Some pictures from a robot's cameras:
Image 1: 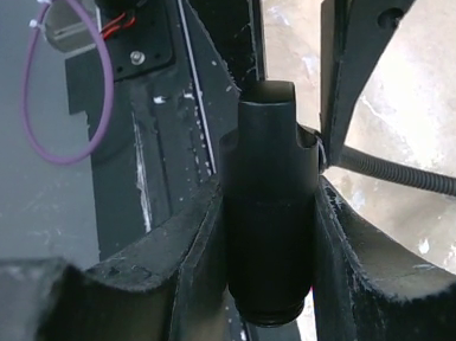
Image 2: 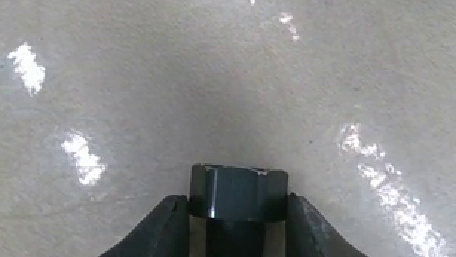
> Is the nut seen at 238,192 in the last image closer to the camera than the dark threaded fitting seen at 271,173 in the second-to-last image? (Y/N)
N
